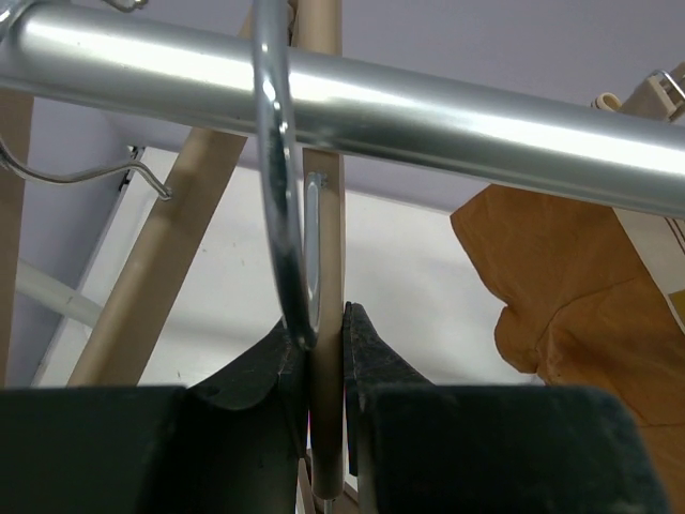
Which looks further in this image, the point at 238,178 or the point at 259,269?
the point at 238,178

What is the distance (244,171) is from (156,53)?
1.707ft

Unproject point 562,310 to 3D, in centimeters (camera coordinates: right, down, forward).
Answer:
(15.7, 3.4, 30.1)

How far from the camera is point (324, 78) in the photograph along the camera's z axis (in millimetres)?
92

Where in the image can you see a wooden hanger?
(332, 257)

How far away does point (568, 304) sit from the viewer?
295 millimetres

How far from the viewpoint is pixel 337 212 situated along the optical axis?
110mm

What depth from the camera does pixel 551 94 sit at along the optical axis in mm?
384

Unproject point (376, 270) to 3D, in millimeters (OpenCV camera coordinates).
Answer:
(41, 10, 560)

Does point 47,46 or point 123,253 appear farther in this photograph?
point 123,253

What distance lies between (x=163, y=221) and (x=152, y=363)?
0.41 metres

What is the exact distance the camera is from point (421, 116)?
0.09 meters

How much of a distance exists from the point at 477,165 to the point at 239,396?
7.2 cm

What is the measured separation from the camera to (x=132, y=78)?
9.0 cm

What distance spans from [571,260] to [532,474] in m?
0.29

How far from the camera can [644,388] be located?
0.26 metres

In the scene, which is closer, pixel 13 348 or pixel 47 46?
pixel 47 46

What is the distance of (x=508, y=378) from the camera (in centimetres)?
52.4
